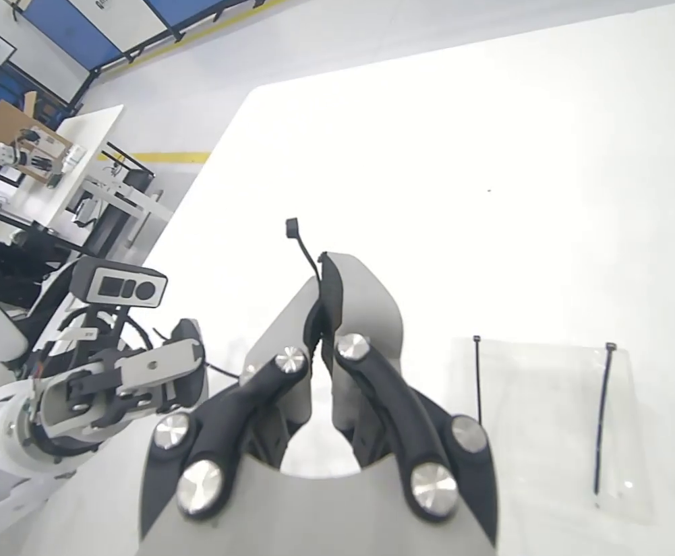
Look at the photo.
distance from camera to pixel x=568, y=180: 0.28 m.
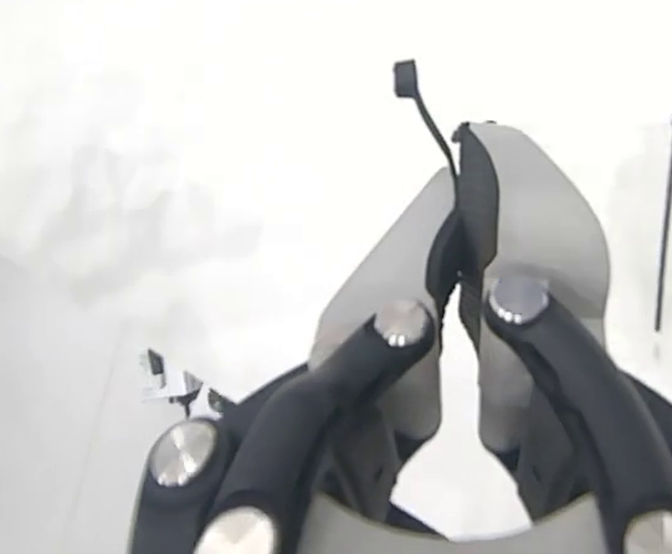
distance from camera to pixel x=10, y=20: 0.48 m.
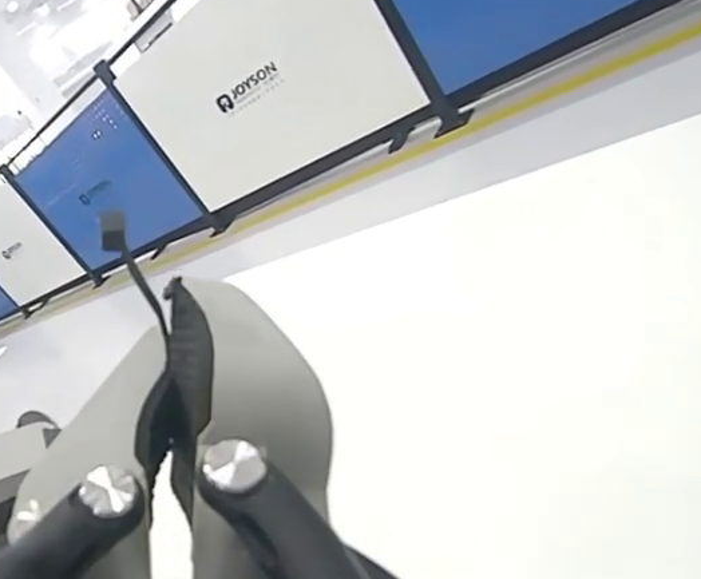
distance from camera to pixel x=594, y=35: 2.27 m.
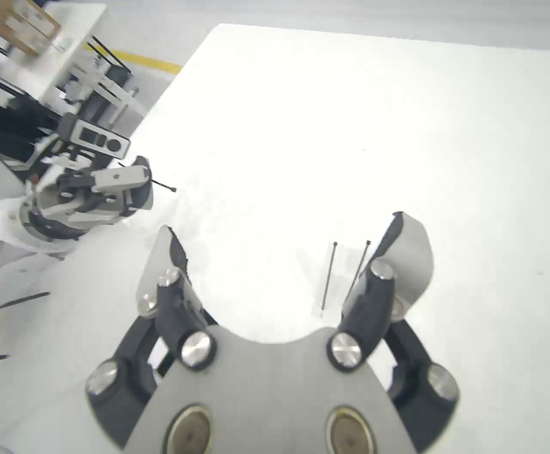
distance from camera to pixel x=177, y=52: 1.70 m.
